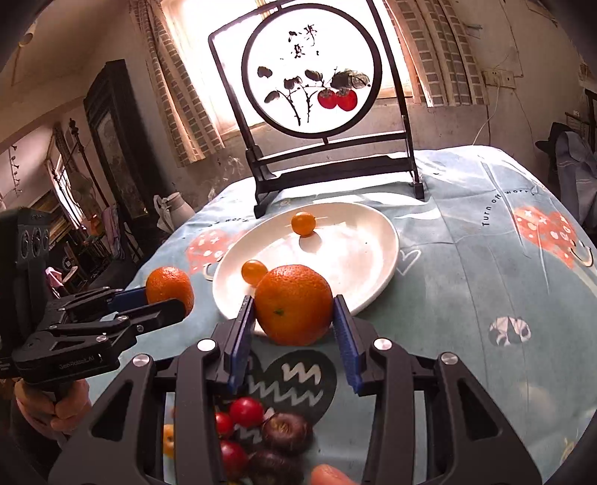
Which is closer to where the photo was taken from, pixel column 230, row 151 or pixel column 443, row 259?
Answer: Pixel column 443, row 259
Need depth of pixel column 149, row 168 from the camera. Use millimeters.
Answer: ~1308 millimeters
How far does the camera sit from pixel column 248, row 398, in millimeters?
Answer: ~171 millimeters
